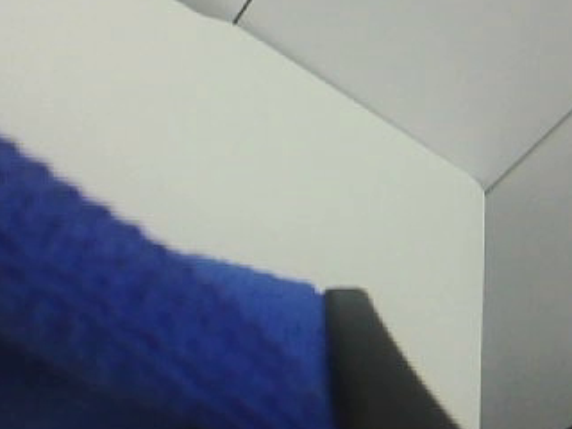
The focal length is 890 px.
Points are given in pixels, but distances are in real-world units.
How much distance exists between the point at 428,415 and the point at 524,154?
3.221ft

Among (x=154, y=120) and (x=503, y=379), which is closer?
(x=154, y=120)

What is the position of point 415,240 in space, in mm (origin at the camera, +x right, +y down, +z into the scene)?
(138, 27, 956)

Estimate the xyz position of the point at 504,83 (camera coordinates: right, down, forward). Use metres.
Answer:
(0.243, -0.146, 0.979)

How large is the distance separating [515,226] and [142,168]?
0.51 metres

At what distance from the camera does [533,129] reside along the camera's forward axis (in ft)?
3.31

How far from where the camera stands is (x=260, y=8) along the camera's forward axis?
990 mm

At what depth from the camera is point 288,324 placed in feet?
0.35

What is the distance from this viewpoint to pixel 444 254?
0.97 meters

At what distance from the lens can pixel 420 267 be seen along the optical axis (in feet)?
3.07

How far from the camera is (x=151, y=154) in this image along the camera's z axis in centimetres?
83.8

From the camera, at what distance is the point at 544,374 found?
125.2 centimetres

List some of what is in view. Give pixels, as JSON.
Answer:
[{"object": "towel", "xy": [9, 265]}]

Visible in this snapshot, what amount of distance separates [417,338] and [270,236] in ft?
0.57

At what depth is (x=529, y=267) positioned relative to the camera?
1.14 m

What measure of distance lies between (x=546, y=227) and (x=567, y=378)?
262mm

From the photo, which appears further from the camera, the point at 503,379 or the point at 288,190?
the point at 503,379

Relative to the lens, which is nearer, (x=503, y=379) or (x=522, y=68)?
(x=522, y=68)
